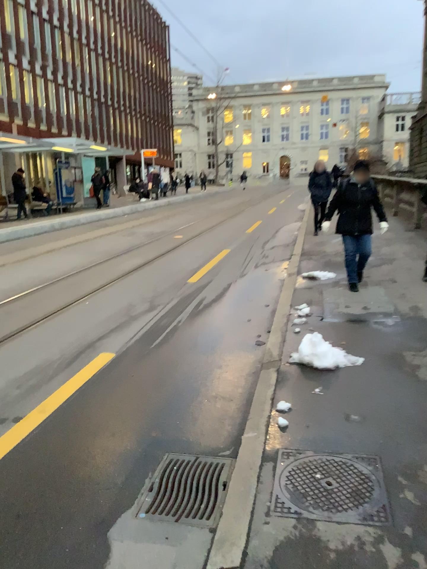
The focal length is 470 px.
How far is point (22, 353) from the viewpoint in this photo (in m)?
4.33

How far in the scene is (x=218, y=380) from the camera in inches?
142

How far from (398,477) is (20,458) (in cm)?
202

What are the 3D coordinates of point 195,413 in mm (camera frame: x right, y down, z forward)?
(-111, 890, 3115)

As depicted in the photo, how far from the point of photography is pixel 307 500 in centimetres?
212

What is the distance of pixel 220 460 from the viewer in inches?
103

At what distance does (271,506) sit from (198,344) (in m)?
2.38

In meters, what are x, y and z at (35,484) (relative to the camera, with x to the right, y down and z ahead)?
(-0.92, 1.07, 2.45)

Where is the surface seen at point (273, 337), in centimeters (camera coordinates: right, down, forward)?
(56, 55, 435)

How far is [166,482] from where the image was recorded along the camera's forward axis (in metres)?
2.43

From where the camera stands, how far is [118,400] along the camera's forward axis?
11.0 feet

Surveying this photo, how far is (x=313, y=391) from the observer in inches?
124

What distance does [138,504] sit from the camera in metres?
2.26

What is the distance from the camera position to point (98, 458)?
2.67 m

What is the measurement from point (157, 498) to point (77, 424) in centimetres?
96

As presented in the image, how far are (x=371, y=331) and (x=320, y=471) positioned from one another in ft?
7.19

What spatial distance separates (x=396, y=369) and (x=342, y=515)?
64.3 inches
